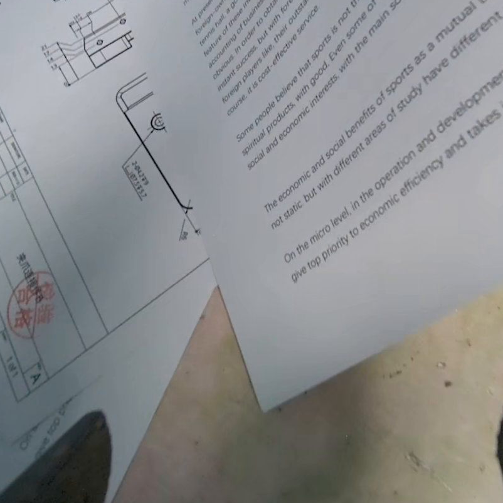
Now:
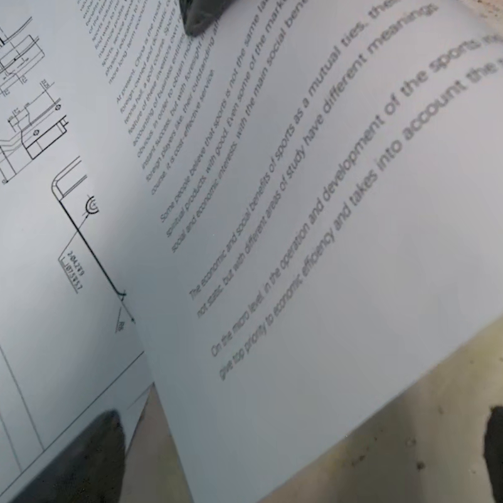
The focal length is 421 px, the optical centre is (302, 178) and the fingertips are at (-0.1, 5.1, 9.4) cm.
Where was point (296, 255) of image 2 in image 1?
[396, 178]
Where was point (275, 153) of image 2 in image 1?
[385, 88]
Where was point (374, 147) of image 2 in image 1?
[501, 91]
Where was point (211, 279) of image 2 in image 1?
[290, 195]
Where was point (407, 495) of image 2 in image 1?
[435, 405]
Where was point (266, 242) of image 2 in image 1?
[360, 165]
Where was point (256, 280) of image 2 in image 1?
[344, 198]
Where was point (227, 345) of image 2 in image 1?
[303, 254]
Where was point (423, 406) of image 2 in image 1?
[454, 338]
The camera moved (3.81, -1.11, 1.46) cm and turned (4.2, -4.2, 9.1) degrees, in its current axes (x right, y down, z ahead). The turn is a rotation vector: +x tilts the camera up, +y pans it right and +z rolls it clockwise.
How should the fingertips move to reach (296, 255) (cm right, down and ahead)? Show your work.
In image 1: (396, 178)
Lens distortion: small
Without the rotation = (396, 178) rotated by (-4.2, 4.2, -9.1) degrees = (430, 191)
Disparity in x = 430 − 296 = 134 px
Pixels from centre = 430 − 302 = 128 px
Depth = (focal length × move right − pixels from centre × move ahead) / disparity = (421 × 3.81 − 128 × 1.46) / 134 = (1604.01 − 186.88) / 134 = 1417.13 / 134 = 10.6 cm
Right of the camera = (x − centre x) × depth / focal length = (296 − 302) × 10.6 / 421 = -0.2 cm
Down from the camera = (y − centre y) × depth / focal length = (255 − 178) × 10.6 / 421 = 1.9 cm
Offset = (right, down, depth) − fingertips = (-0.2, 1.9, 10.6) − (-0.1, 5.1, 9.4) = (-0.1, -3.2, 1.2) cm
Is that point where the fingertips would close? no
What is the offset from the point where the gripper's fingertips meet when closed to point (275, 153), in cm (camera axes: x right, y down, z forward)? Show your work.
In image 1: (385, 88)
Lens distortion: small
Without the rotation = (385, 88) rotated by (-4.2, 4.2, -9.1) degrees = (403, 104)
Disparity in x = 403 − 275 = 128 px
Pixels from centre = 403 − 302 = 101 px
Depth = (focal length × move right − pixels from centre × move ahead) / disparity = (421 × 3.81 − 101 × 1.46) / 128 = (1604.01 − 147.46) / 128 = 1456.55 / 128 = 11.4 cm
Right of the camera = (x − centre x) × depth / focal length = (275 − 302) × 11.4 / 421 = -0.7 cm
Down from the camera = (y − centre y) × depth / focal length = (153 − 178) × 11.4 / 421 = -0.7 cm
Offset = (right, down, depth) − fingertips = (-0.7, -0.7, 11.4) − (-0.1, 5.1, 9.4) = (-0.6, -5.8, 2.0) cm
Is that point where the fingertips would close? no
